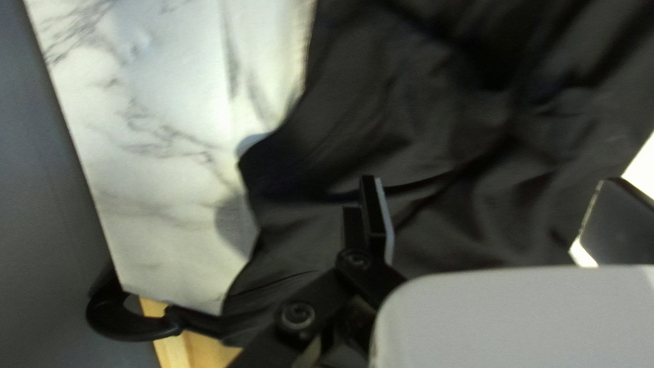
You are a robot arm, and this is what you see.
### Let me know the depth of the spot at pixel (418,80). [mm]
190 millimetres

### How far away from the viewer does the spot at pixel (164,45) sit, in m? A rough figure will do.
0.25 metres

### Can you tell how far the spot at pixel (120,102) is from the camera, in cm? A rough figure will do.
28 centimetres

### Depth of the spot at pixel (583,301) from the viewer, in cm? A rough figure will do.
7 centimetres

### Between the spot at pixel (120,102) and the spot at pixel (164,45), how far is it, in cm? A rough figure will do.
7 centimetres

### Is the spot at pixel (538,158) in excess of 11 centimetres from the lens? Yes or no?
yes

